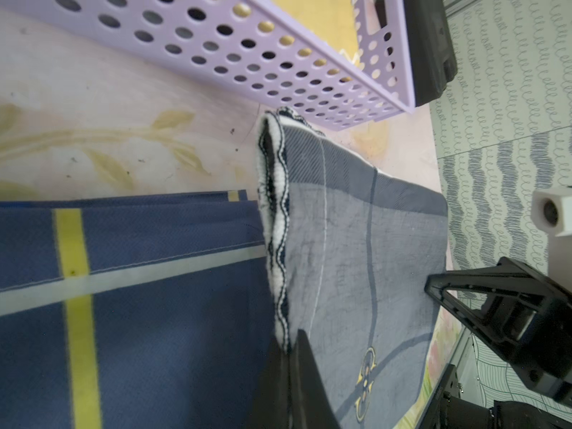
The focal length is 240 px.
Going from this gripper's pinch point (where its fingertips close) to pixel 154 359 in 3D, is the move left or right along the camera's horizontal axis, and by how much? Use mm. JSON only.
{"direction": "left", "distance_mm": 70}

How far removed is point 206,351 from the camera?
14.7cm

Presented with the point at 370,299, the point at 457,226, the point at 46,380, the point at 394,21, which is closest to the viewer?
the point at 46,380

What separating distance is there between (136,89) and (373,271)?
177mm

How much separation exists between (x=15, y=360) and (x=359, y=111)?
25.3 centimetres

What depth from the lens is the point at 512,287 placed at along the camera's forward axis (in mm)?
206

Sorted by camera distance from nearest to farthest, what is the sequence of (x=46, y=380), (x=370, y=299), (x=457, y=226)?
(x=46, y=380) → (x=370, y=299) → (x=457, y=226)

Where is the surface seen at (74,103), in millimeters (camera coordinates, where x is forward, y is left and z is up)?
(120, 105, 52)

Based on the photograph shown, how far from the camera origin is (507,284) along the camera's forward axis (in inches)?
8.23

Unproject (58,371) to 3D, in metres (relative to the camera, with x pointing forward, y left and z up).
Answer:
(0.100, 0.093, -0.060)

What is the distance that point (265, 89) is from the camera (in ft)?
0.576

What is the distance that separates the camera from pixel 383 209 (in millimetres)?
159

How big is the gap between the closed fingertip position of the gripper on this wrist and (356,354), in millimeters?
70

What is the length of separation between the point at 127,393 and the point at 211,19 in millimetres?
172

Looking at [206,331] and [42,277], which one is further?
[206,331]

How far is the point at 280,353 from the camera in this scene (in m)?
0.080

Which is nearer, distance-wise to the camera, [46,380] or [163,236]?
[46,380]

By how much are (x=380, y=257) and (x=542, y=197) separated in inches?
6.12

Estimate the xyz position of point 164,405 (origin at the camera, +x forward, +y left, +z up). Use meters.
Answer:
(0.129, 0.064, -0.094)

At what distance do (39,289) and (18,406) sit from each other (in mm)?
39

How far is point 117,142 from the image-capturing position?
13.1 centimetres

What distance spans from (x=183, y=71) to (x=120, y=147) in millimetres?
61

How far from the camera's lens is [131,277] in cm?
12.1

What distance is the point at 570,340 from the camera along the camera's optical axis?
0.185 metres

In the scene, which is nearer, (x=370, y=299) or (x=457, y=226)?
(x=370, y=299)

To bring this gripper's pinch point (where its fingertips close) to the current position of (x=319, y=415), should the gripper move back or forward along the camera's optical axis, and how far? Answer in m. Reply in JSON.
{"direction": "back", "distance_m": 0.037}

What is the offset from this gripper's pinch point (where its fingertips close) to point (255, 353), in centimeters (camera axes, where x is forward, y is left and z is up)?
(7.3, 2.3, -4.2)
